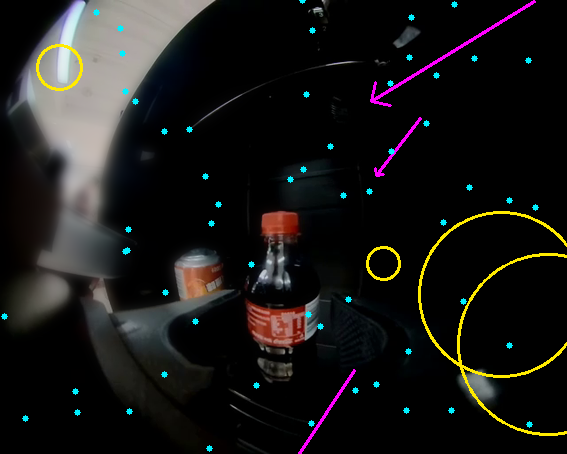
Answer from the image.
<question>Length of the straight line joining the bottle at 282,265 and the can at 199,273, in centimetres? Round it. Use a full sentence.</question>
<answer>As the crow flies, the bottle at 282,265 to the can at 199,273 is 11cm.</answer>
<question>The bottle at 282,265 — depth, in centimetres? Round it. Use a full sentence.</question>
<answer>Relative to the camera, the bottle at 282,265 sits at a depth of 9cm.</answer>
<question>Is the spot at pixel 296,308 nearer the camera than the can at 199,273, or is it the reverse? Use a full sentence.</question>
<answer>The nearer to the camera, of the spot at pixel 296,308 and the can at 199,273, is the spot at pixel 296,308.</answer>
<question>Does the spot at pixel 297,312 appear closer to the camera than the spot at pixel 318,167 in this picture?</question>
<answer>Yes.</answer>
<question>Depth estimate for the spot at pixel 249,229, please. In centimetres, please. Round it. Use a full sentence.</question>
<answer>The camera depth at the spot at pixel 249,229 is 36cm.</answer>
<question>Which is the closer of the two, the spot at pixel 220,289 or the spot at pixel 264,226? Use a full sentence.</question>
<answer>Between the spot at pixel 264,226 and the spot at pixel 220,289, the nearer to the camera turns out to be the spot at pixel 264,226.</answer>
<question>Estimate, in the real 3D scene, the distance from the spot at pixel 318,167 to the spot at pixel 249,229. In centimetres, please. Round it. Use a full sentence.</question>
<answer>The real-world distance between the spot at pixel 318,167 and the spot at pixel 249,229 is approximately 24cm.</answer>
